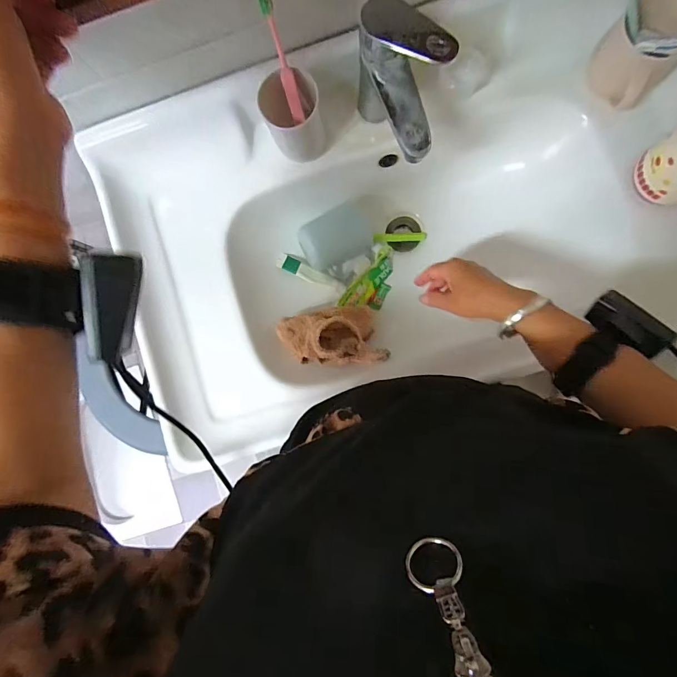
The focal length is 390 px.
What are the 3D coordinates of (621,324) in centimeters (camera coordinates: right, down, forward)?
(26.0, -1.3, 36.1)

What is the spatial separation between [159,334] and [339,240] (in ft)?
1.035

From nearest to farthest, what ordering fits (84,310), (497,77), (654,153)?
(84,310)
(654,153)
(497,77)

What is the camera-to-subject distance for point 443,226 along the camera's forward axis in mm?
642

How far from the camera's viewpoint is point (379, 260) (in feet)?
2.092

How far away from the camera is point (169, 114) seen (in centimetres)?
51.9

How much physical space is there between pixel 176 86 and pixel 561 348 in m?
0.544

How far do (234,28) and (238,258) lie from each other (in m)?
0.270

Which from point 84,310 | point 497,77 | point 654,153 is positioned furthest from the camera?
point 497,77

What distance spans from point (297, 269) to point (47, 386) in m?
0.434

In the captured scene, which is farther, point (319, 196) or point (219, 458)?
point (319, 196)

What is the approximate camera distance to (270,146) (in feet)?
1.866

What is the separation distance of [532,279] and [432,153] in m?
0.249

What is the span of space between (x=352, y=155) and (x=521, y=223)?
10.78 inches

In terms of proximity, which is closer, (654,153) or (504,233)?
(654,153)

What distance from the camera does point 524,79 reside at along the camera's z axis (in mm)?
537

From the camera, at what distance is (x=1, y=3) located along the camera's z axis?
20.9cm

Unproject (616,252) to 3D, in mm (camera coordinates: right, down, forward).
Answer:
(367, -114, 520)

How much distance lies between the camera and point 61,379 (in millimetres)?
245

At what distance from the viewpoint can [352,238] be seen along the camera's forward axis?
67.1 cm

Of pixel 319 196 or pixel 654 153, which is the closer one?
pixel 654 153

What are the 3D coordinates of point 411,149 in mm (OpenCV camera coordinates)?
(81, -209, 435)

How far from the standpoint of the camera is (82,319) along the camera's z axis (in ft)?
0.802
